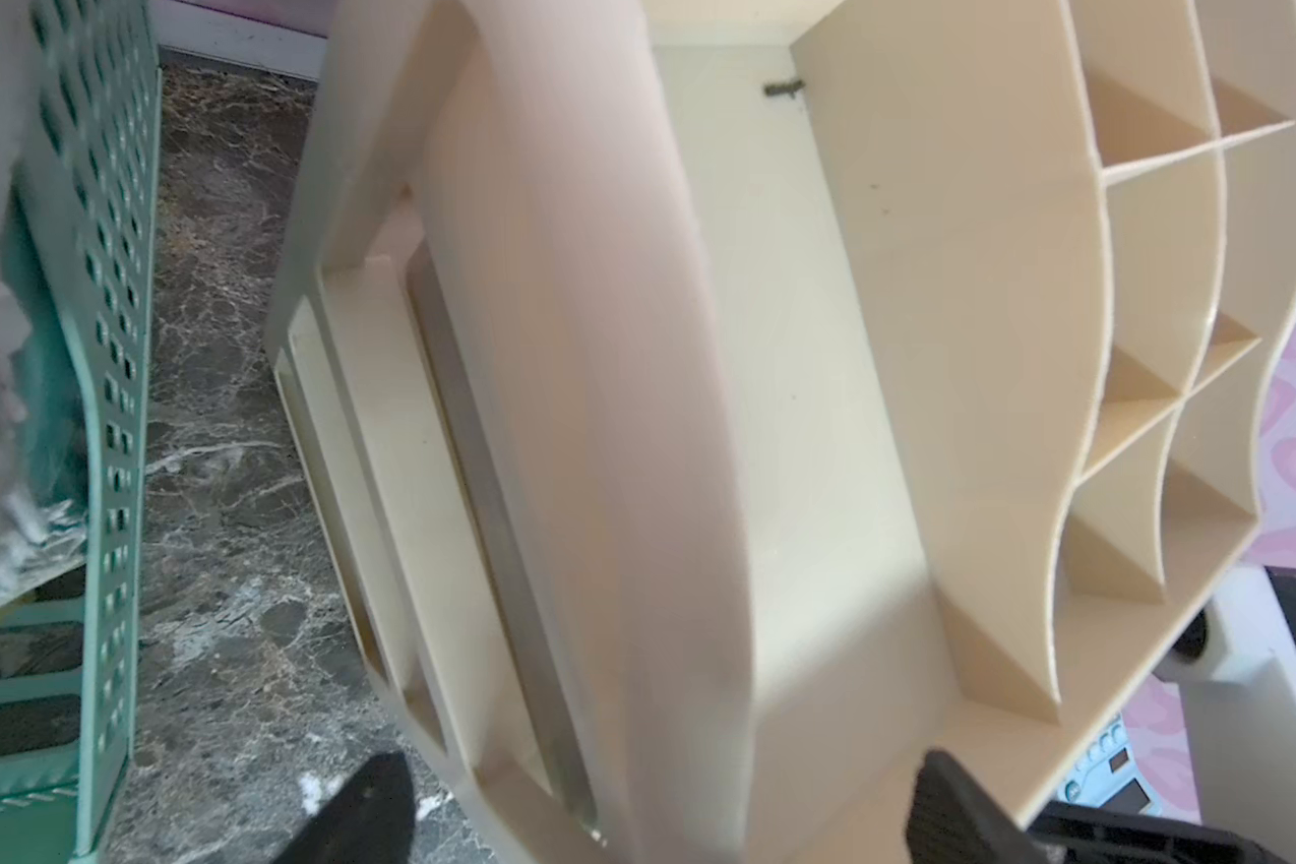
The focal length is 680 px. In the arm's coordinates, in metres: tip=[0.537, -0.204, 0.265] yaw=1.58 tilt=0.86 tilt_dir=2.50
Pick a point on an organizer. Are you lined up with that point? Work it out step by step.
Organizer: pixel (801, 236)
Spot straight below the gripper: (332, 615)
Offset right in the image ≈ 0.045 m
Offset up in the image ≈ 0.091 m
Image right, in the arm's axes = (cos(yaw), sin(yaw)) = (cos(1.58), sin(1.58)) = (-0.009, 1.000)
Image up, in the arm's axes = (-sin(yaw), cos(yaw)) = (-1.000, -0.009)
Move = offset right × image right + offset up × image up = 0.045 × (-0.009, 1.000) + 0.091 × (-1.000, -0.009) = (-0.091, 0.044) m
Target = tip + move = (0.537, -0.204) + (-0.091, 0.044) = (0.446, -0.160) m
Distance to move = √((-0.091)² + 0.044²) = 0.101 m
Lined up (within 0.02 m)? 0.101 ≥ 0.02, so no
